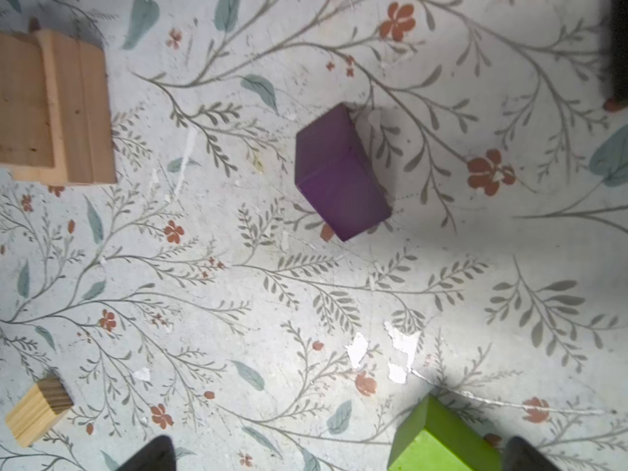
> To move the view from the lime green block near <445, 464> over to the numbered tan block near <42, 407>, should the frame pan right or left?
left
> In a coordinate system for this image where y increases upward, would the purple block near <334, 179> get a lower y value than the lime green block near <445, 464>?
no
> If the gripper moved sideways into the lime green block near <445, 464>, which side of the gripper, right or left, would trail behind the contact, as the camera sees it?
left
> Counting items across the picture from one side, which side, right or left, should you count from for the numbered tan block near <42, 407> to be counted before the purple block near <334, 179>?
left
